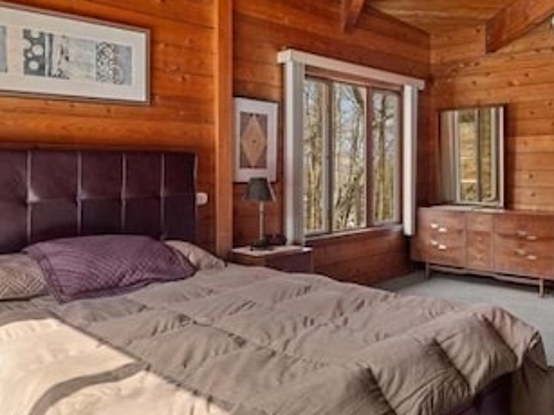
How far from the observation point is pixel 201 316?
7.03ft

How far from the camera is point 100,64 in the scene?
10.8ft

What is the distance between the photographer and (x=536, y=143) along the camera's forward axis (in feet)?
17.5

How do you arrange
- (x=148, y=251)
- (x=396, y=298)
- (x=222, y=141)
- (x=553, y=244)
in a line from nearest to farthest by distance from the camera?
1. (x=396, y=298)
2. (x=148, y=251)
3. (x=222, y=141)
4. (x=553, y=244)

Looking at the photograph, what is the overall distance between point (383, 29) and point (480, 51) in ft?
3.72

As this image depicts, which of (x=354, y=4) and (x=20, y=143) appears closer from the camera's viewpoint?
(x=20, y=143)

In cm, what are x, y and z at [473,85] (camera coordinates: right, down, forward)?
(211, -131, 571)

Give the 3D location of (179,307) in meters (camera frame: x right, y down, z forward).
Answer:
(-0.39, 0.40, 2.27)

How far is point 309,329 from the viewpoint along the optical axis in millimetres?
1938

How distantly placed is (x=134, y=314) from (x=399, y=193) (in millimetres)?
4043

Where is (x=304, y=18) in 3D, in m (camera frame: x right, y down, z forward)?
(0.23, -1.59, 4.50)

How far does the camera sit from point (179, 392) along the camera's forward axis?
1422 millimetres

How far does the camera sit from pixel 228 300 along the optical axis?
234cm

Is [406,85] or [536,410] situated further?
[406,85]

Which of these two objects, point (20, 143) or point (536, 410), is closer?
point (536, 410)

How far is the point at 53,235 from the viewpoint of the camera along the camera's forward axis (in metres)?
2.99

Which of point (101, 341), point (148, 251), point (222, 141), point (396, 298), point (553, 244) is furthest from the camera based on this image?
point (553, 244)

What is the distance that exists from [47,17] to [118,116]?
2.24 ft

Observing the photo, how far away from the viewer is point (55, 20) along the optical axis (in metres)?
3.06

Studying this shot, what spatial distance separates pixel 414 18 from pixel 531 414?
433 cm

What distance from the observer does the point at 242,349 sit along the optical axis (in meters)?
1.75

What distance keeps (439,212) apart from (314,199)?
1.46 meters

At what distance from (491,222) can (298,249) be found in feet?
7.40
